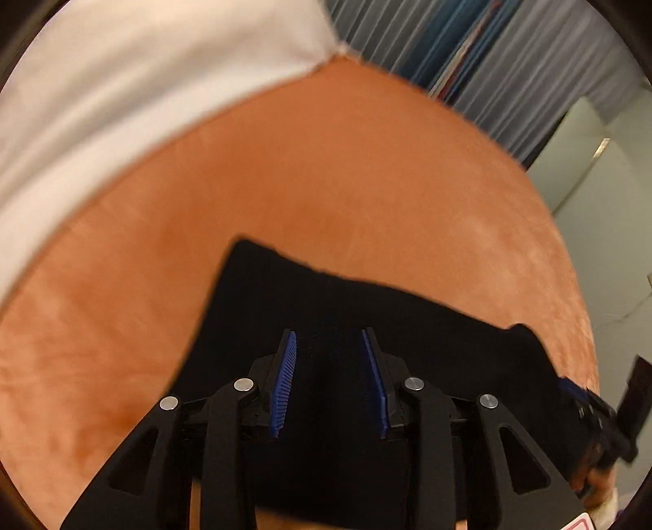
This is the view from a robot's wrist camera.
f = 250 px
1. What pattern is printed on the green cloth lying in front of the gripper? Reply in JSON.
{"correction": "The cloth in front of the gripper is black, not green", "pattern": "none visible"}
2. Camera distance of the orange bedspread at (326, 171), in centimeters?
The orange bedspread at (326, 171) has a depth from the camera of 31.5 centimetres.
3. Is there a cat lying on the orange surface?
No, there's no cat.
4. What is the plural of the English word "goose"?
Geese
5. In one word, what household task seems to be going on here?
Folding
